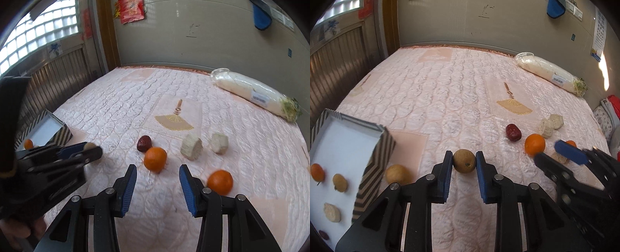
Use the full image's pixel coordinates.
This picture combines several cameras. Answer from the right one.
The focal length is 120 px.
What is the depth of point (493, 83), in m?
0.251
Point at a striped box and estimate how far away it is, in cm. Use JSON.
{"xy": [374, 155], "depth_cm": 9.5}
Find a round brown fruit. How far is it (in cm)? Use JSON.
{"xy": [464, 160], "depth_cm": 10.9}
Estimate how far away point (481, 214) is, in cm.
10.2
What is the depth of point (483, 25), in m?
0.429
